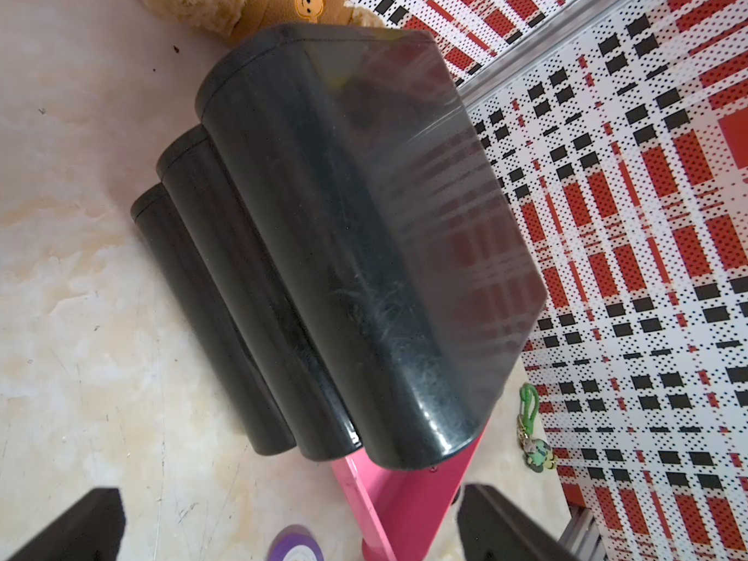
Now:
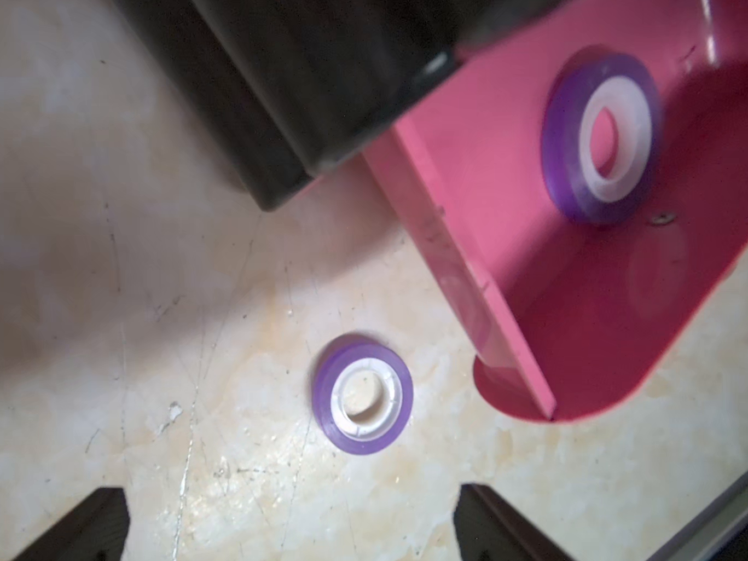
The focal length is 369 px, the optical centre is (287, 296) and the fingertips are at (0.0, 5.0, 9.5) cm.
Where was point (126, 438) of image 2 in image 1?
out of view
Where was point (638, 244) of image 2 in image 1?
[426, 479]
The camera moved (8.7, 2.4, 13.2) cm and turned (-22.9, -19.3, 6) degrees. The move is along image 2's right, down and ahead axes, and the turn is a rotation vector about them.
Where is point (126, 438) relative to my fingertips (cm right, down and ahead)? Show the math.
In image 1: out of view, so can't triangulate
Depth by eye ≈ 16.0 cm
Right of the camera ≈ -7.0 cm
Down from the camera ≈ 5.8 cm
From the fingertips = (right, down, depth) − fingertips = (-7.0, 5.8, 16.0) − (0.0, 5.0, 9.5) = (-7.0, 0.8, 6.5) cm
Between the fingers? no
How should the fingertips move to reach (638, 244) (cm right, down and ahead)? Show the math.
In image 1: (426, 479)
Lens distortion: small, but non-square pixels can throw off triangulation
Depth by eye ≈ 12.7 cm
Right of the camera = (x − centre x) × depth ÷ focal length = (638 − 287) × 12.7 ÷ 369 = 12.1 cm
Down from the camera = (y − centre y) × depth ÷ focal length = (244 − 296) × 12.7 ÷ 369 = -1.8 cm
From the fingertips = (right, down, depth) − fingertips = (12.1, -1.8, 12.7) − (0.0, 5.0, 9.5) = (12.1, -6.8, 3.2) cm
Between the fingers? no
